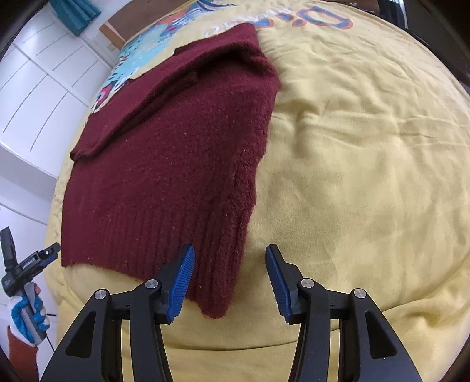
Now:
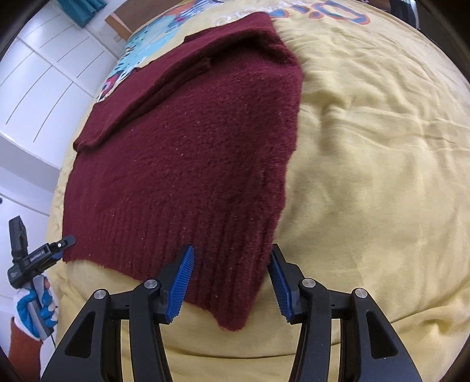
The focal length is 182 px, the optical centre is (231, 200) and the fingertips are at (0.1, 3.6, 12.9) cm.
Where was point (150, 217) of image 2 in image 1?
[144, 219]
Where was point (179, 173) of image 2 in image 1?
[168, 180]
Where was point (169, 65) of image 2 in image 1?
[160, 78]
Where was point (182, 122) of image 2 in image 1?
[171, 133]
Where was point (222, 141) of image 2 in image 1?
[206, 150]
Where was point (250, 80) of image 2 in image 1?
[231, 93]
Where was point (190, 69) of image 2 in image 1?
[179, 83]
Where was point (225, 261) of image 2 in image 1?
[207, 254]
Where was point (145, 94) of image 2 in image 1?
[138, 107]
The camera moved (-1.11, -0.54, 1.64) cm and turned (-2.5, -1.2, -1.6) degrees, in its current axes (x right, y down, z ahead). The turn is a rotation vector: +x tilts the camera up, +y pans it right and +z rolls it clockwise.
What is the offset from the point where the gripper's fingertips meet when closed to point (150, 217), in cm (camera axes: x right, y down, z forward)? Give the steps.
In image 1: (144, 219)
Lens distortion: small
Without the rotation = (144, 219) rotated by (2.5, 1.2, 1.6) degrees = (149, 209)
Shift in y = 209 - 217 = -8 px, too small to triangulate
Depth ≈ 15.1 cm
Right of the camera ≈ -7.2 cm
Down from the camera ≈ 1.5 cm
Offset = (right, down, depth) - fingertips = (-7.2, 1.5, 15.1) - (0.1, 3.6, 12.9) = (-7.3, -2.1, 2.2) cm
Between the fingers? no
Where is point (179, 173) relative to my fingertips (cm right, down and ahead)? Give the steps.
In image 1: (168, 180)
Lens distortion: small
Without the rotation = (168, 180) rotated by (2.5, 1.2, 1.6) degrees = (173, 170)
Shift in x = 173 - 179 = -6 px, too small to triangulate
Depth ≈ 14.7 cm
Right of the camera ≈ -4.4 cm
Down from the camera ≈ -2.3 cm
Offset = (right, down, depth) - fingertips = (-4.4, -2.3, 14.7) - (0.1, 3.6, 12.9) = (-4.5, -5.9, 1.8) cm
Between the fingers? no
